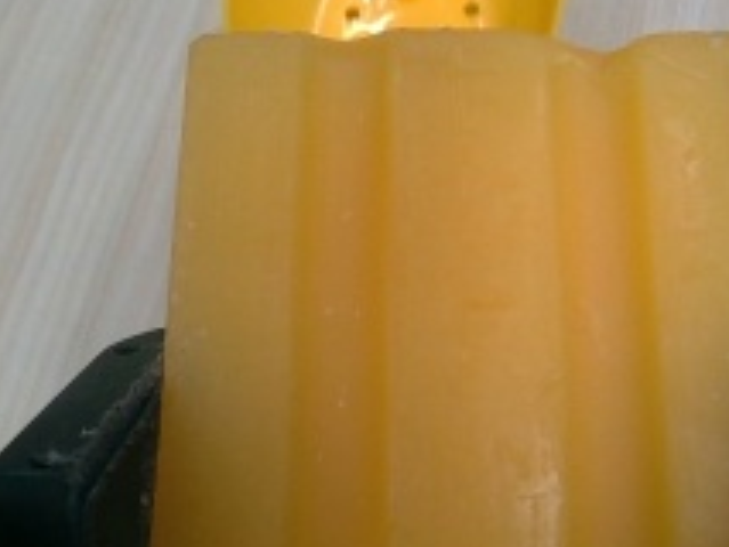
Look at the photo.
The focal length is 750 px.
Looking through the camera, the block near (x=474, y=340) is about 7.5 cm away.
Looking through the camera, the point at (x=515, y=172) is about 7.9 cm away.
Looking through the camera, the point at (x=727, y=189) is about 7.9 cm away.
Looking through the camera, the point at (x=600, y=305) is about 7.6 cm away.
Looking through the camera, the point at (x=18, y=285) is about 22.4 cm away.
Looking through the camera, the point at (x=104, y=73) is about 24.1 cm away.
